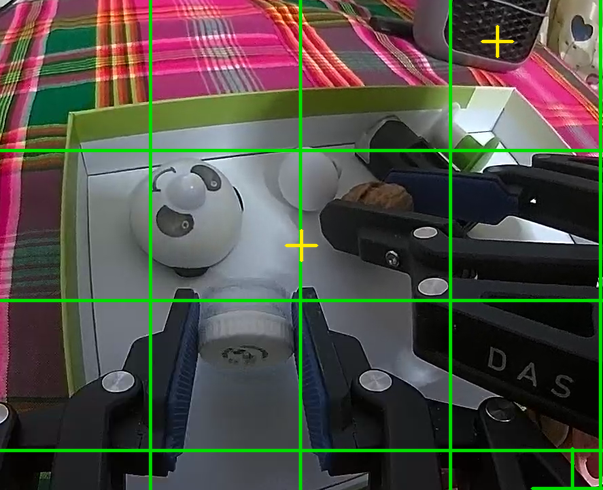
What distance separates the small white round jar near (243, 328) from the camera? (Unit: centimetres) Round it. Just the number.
11
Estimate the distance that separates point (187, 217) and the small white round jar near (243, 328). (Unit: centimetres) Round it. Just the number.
5
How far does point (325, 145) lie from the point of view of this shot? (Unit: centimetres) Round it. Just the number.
20
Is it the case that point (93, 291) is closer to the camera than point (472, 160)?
yes
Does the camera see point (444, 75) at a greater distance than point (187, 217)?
yes
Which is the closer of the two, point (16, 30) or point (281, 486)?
point (281, 486)
